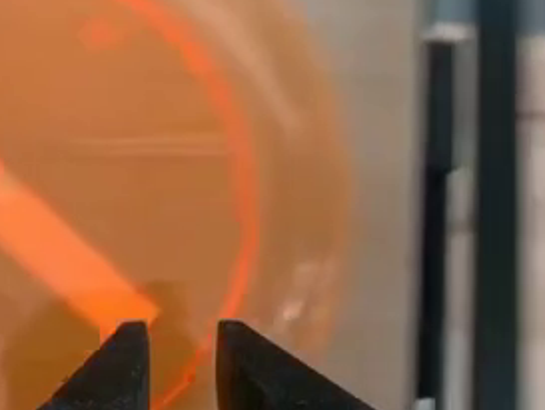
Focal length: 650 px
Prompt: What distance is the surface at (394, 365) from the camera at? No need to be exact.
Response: Around 16 centimetres.

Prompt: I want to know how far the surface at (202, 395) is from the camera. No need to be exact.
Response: Roughly 14 centimetres from the viewpoint.

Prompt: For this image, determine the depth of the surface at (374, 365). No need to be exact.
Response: Roughly 16 centimetres from the viewpoint.

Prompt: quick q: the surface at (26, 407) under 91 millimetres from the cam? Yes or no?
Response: No.

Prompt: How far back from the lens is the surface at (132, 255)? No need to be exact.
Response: 15 centimetres from the camera.

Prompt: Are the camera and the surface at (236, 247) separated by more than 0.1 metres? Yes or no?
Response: Yes.

